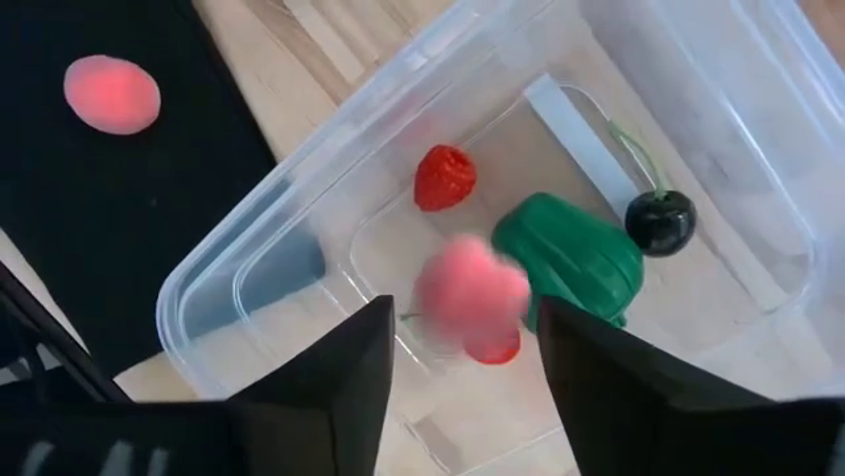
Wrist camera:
1.7 inches of clearance, enough for the small red strawberry @ (x=444, y=180)?
yes

What's the 3D distance the small red strawberry @ (x=444, y=180) to the dark cherry @ (x=662, y=218), in inches? Just the number.
3.2

Along the viewing direction, how far away is the small red strawberry @ (x=444, y=180), in inches? Just the number.
6.4

